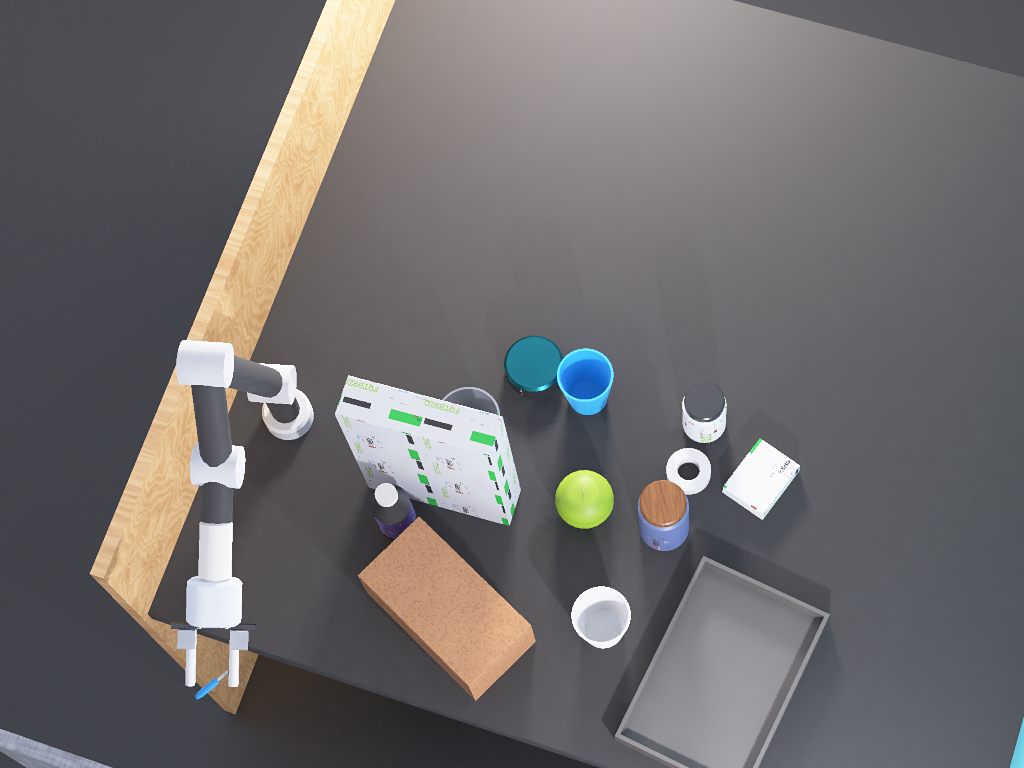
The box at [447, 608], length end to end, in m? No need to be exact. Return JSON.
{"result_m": 0.2}
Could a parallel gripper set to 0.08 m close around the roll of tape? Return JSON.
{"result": true}
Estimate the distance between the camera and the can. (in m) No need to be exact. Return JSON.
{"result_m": 3.2}
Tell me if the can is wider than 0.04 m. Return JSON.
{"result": true}
